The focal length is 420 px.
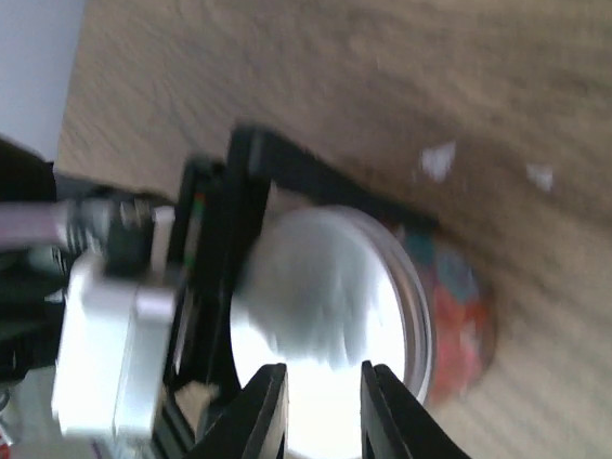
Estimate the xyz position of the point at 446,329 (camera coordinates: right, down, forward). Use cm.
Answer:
(4.5, 3.2, 13.5)

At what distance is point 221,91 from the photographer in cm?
29.6

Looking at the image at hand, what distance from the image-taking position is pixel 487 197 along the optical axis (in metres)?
0.165

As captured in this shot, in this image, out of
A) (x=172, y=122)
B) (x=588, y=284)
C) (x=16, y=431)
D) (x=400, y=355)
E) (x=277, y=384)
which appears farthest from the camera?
(x=16, y=431)

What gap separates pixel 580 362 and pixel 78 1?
0.628m

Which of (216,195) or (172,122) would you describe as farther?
(172,122)

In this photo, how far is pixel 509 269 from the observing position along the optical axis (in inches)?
6.24

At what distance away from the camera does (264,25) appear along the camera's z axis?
0.265 m

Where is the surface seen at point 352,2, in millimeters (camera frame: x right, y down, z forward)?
(24, -116, 215)

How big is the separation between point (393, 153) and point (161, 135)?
0.758ft

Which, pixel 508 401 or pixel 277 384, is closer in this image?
pixel 277 384

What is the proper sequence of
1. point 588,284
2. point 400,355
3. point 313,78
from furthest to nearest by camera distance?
point 313,78 → point 588,284 → point 400,355

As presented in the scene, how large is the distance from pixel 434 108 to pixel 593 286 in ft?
0.306

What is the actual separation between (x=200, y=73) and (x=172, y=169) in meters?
0.078

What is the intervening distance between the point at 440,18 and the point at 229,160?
4.35 inches

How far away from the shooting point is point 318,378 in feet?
0.444

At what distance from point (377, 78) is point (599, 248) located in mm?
121

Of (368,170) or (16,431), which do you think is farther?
(16,431)

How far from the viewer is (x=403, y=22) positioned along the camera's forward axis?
19.4 centimetres

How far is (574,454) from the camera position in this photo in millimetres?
141

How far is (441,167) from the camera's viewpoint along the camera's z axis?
0.589 ft

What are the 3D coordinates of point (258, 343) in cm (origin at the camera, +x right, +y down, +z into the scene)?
(-1.7, 4.2, 15.5)

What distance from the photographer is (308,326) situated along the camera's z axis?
14.0 cm
